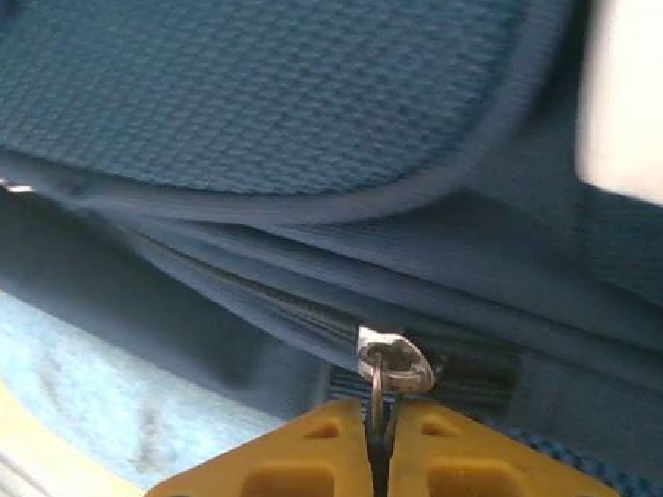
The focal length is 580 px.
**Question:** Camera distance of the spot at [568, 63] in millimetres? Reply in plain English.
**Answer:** In this image, the depth of the spot at [568, 63] is roughly 72 mm.

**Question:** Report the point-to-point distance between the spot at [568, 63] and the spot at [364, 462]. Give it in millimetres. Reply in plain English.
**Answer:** From the spot at [568, 63] to the spot at [364, 462] it is 57 mm.

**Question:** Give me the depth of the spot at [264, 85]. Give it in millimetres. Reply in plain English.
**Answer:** The spot at [264, 85] sits 86 mm from the camera.

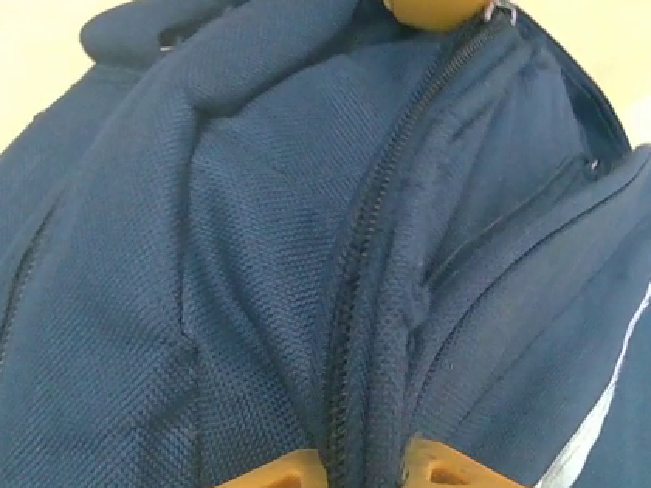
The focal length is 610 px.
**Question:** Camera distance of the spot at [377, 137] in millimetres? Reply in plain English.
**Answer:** In this image, the depth of the spot at [377, 137] is roughly 115 mm.

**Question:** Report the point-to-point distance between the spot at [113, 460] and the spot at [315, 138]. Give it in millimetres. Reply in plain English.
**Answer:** From the spot at [113, 460] to the spot at [315, 138] it is 64 mm.

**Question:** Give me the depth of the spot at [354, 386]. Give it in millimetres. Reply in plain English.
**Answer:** The spot at [354, 386] sits 80 mm from the camera.

